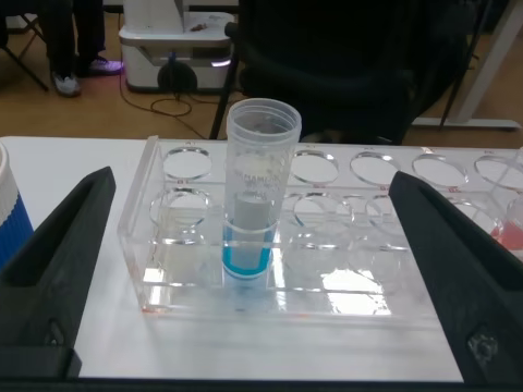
breadth of the emptied test tube at pixel (x=263, y=119) = 26 millimetres
depth of the emptied test tube at pixel (x=263, y=119) = 151 millimetres
